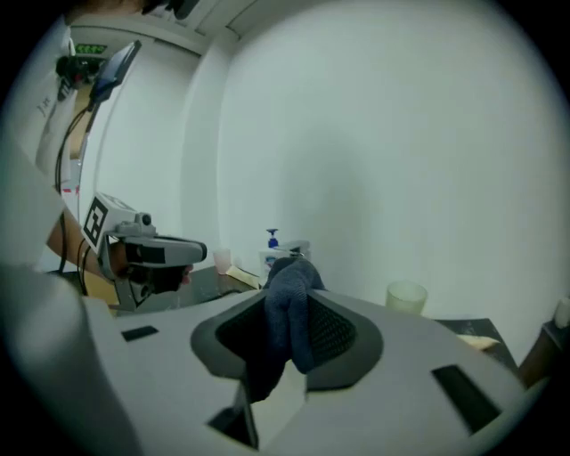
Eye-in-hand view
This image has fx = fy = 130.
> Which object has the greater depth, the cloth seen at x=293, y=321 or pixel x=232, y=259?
Pixel x=232, y=259
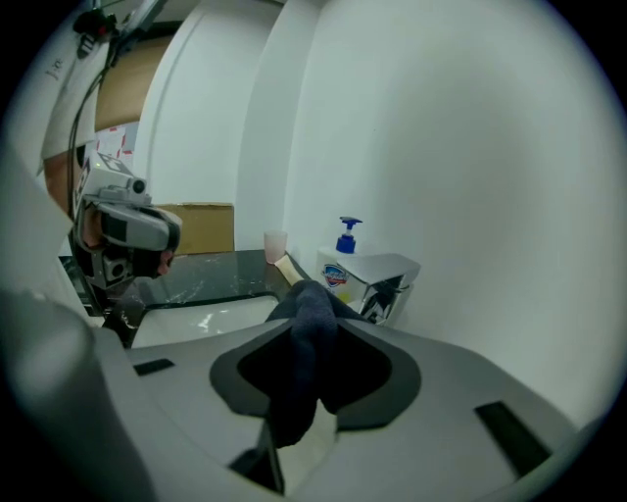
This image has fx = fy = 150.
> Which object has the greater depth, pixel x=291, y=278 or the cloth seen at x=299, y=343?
Pixel x=291, y=278
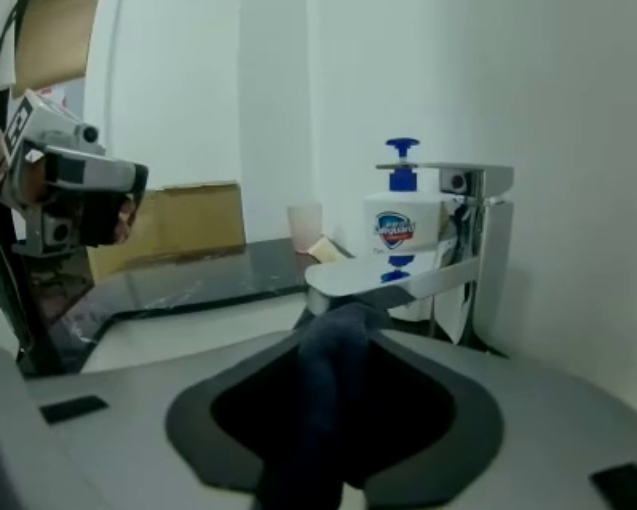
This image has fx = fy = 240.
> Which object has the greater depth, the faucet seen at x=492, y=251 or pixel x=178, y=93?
Pixel x=178, y=93
